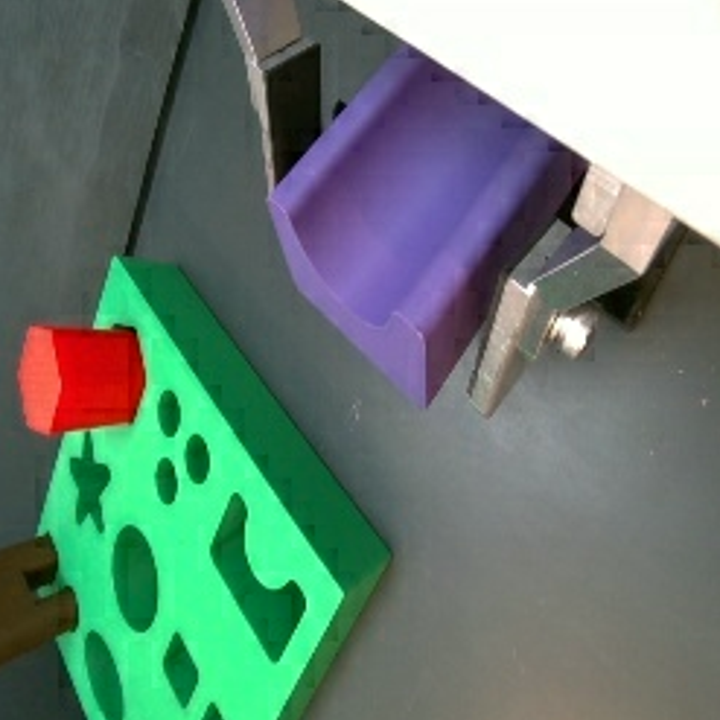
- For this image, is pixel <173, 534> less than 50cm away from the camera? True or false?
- True.
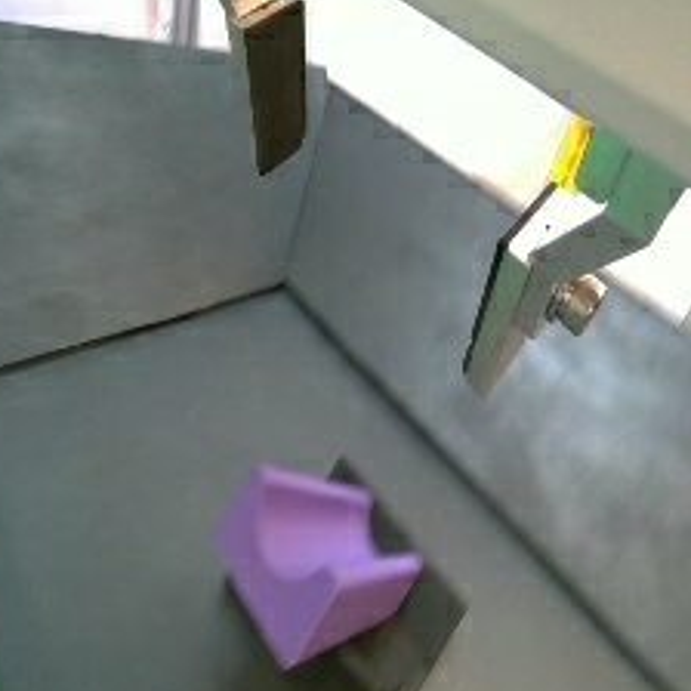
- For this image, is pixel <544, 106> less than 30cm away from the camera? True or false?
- False.
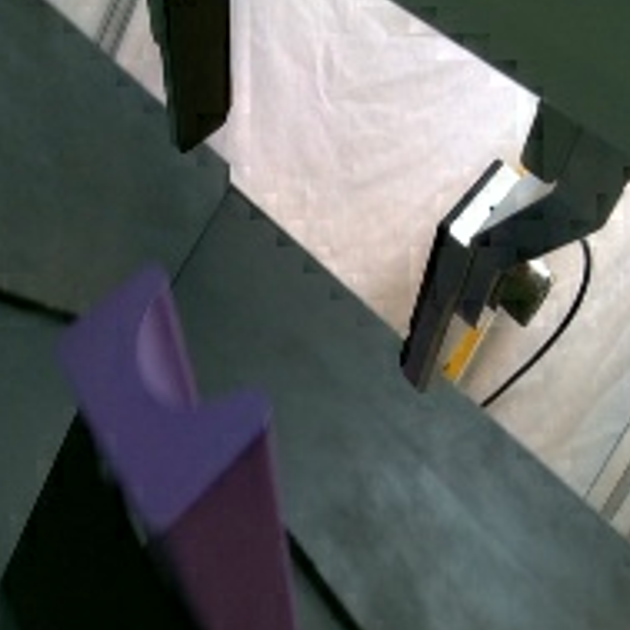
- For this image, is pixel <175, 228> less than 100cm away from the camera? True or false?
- True.
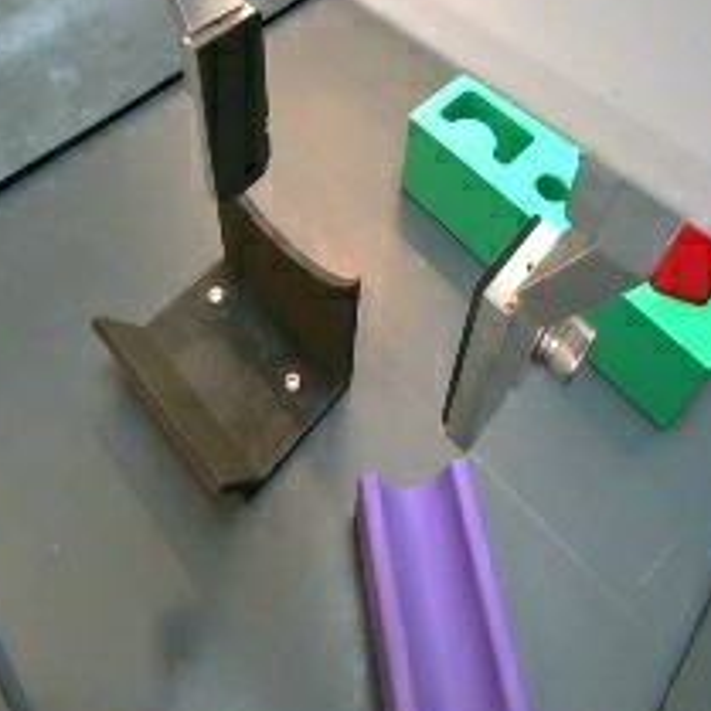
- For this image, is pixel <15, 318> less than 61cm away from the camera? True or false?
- True.
